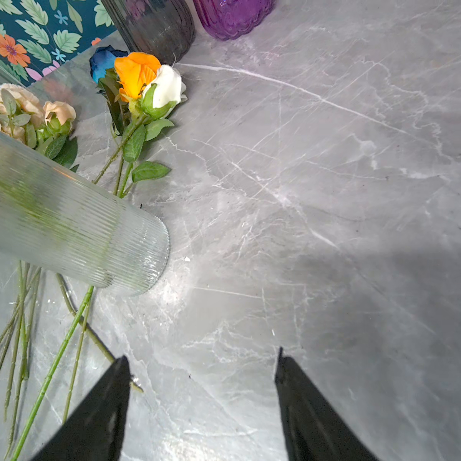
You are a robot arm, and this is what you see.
I'd like to know the vertical offset, gripper frame, from my fingers' line to the vase @ (154, 24).
153 mm up

How far laterally do the gripper fingers have to travel to be aligned with the blue rose @ (103, 58)?
138 mm to the left

Sideways adjustment for the pale green stem @ (75, 322)?
136 mm to the left

Where does the vase @ (154, 24) sit, left or right, with respect to the gripper?
Left

